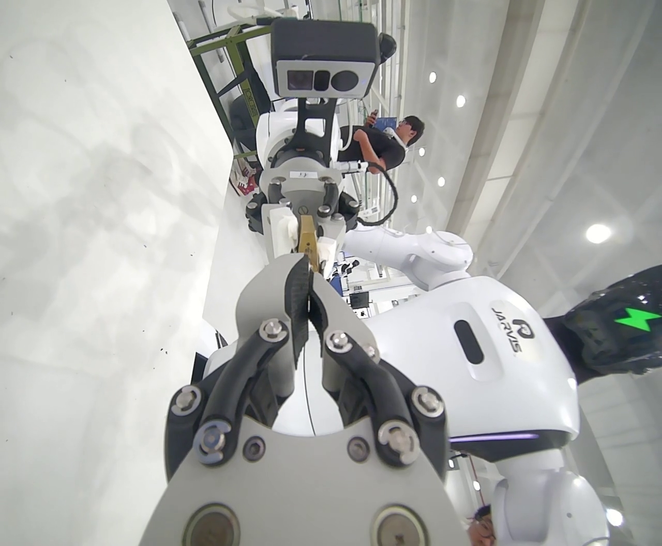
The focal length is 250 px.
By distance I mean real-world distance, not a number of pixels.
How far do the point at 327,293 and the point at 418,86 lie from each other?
19.748 ft

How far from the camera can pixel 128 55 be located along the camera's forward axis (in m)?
0.29

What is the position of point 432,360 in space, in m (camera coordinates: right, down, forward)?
(0.184, 0.130, 0.375)

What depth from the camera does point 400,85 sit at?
4.60 m

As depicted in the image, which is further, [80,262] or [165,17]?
[165,17]

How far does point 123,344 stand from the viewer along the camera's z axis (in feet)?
0.79

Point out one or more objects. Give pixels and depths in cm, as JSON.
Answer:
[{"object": "padlock", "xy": [309, 236], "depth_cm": 14.0}]

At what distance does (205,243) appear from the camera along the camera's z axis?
428 mm

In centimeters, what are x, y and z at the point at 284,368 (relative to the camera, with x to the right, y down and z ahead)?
(-1.0, 3.2, 8.6)

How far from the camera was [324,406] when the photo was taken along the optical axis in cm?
40.0

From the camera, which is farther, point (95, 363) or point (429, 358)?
point (429, 358)

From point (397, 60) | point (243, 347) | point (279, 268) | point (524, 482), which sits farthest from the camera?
point (397, 60)

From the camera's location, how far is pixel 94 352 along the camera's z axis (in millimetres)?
210

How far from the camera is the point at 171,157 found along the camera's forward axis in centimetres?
36.7

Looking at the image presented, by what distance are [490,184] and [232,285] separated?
4.02 m

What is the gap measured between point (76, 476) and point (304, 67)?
0.34 metres

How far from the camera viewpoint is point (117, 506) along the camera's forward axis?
196mm

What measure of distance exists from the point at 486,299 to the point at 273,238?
394mm
